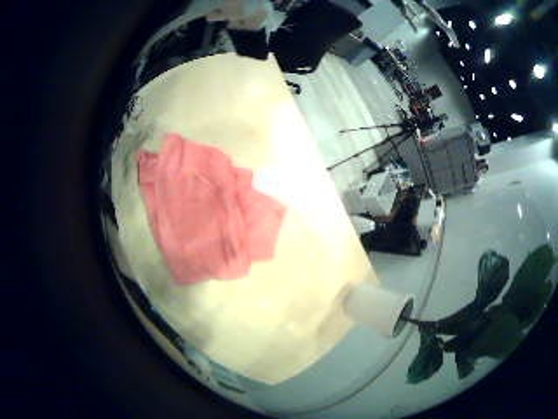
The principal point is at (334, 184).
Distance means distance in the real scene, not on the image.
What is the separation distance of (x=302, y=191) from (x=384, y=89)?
14.983 ft

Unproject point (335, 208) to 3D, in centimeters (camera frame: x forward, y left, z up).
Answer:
(45.2, -0.2, -8.4)

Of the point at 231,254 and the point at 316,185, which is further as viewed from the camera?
the point at 316,185

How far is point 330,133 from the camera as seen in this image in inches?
61.13

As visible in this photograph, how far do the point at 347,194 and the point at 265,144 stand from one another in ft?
3.800

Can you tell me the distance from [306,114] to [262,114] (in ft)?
3.948

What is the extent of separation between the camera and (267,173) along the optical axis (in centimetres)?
32.7

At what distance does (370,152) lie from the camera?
78.63 inches

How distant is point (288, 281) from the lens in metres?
0.298

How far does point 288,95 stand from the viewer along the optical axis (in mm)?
406

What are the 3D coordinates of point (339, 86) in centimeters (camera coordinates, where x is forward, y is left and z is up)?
(189.0, -7.0, 165.6)

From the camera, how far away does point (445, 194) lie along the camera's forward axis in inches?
60.58

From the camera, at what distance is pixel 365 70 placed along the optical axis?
9.480ft

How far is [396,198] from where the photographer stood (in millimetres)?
1435

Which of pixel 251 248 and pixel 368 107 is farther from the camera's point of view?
pixel 368 107

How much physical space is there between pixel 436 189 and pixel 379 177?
987 millimetres

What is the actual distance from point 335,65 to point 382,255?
3.250 m

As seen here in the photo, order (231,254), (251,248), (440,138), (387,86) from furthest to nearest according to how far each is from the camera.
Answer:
1. (387,86)
2. (440,138)
3. (251,248)
4. (231,254)

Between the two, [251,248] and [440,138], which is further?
[440,138]

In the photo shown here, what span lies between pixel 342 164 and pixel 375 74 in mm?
4053

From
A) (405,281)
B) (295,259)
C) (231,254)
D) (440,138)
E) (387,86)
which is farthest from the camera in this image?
(387,86)

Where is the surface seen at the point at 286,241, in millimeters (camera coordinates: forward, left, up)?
(324, 130, -155)

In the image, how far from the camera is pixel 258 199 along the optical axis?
0.285 m
